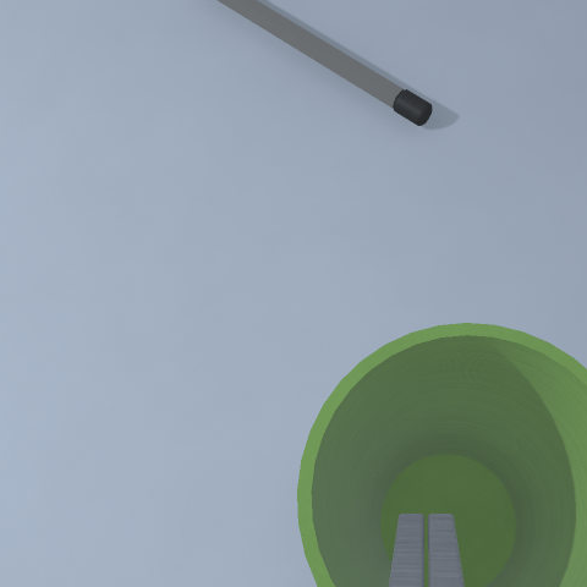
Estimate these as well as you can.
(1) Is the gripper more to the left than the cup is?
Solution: Yes
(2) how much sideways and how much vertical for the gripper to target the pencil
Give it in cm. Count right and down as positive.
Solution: [-4.0, -5.5]
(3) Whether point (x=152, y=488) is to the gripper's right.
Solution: No
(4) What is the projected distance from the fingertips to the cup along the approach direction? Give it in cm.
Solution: 11.3
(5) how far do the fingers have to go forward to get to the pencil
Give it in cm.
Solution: 23.0
